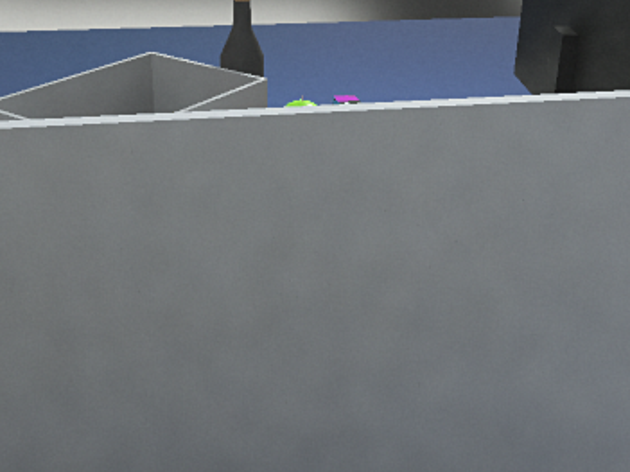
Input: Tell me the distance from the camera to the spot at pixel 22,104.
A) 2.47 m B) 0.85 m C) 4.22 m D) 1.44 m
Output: D
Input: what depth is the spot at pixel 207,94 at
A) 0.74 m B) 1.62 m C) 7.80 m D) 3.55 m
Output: B
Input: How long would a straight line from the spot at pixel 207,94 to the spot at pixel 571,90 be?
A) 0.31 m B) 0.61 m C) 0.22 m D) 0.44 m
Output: B
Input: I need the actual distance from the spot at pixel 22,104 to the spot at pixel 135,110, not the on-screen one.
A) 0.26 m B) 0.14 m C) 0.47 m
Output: A
